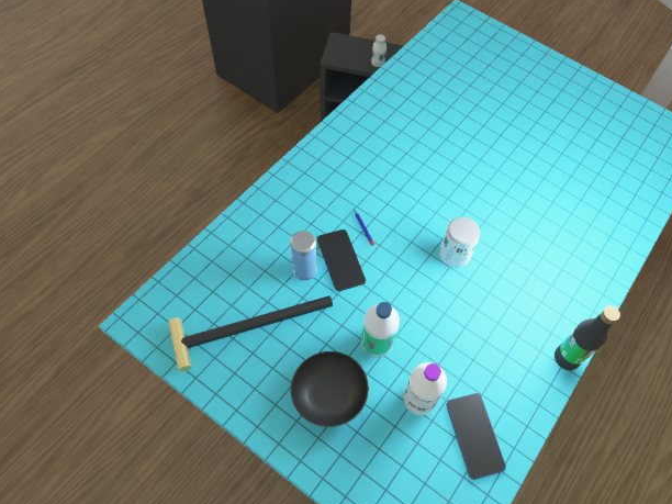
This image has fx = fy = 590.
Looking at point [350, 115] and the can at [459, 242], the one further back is point [350, 115].
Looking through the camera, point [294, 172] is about 4.9 ft away.
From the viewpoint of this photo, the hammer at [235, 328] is 4.1 ft away.
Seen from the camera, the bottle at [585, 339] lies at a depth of 3.7 ft.
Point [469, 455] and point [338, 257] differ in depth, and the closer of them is point [469, 455].
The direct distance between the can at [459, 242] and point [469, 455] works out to 1.4 ft.
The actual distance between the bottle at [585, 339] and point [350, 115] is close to 2.8 ft.
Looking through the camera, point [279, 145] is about 8.9 ft away.
